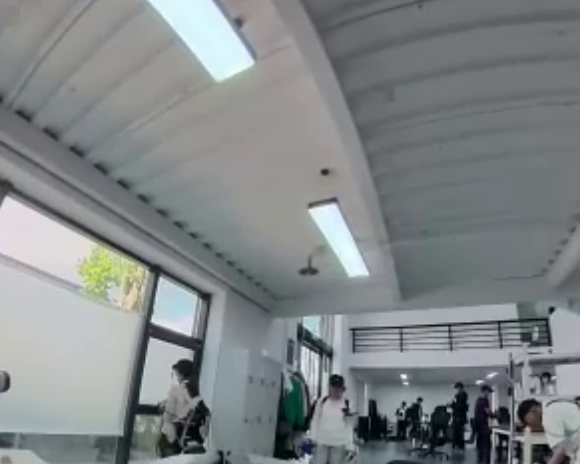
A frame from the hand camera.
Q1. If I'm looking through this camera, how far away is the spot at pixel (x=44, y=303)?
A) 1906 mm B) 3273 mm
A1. A

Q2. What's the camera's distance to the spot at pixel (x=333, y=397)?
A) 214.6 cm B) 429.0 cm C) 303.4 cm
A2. C

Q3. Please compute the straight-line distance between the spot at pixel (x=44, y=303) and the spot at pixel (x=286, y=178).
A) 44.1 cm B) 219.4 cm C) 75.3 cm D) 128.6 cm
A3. B

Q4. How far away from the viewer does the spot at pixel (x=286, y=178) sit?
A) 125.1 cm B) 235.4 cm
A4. B

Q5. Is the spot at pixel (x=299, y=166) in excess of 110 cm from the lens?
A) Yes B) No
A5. A

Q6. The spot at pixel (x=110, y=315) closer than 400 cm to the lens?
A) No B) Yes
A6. B

